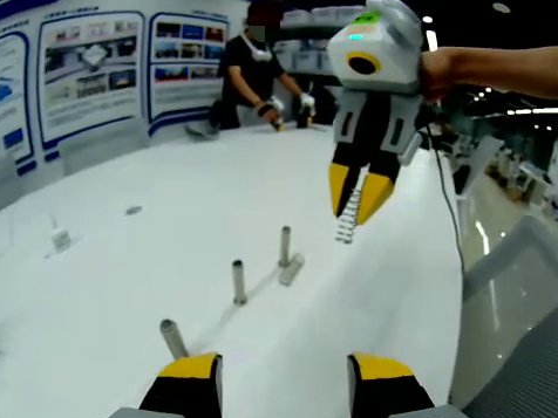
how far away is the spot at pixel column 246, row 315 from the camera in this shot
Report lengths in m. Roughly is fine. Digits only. 0.25
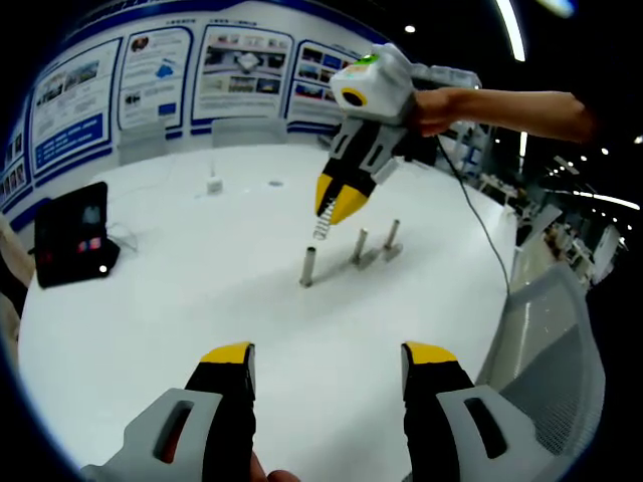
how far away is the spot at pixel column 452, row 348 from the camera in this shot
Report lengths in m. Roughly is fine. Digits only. 0.22
